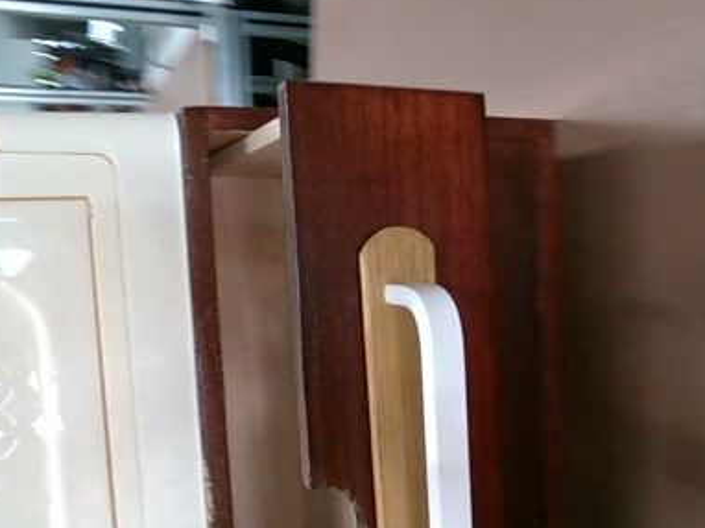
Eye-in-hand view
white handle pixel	<445, 486>
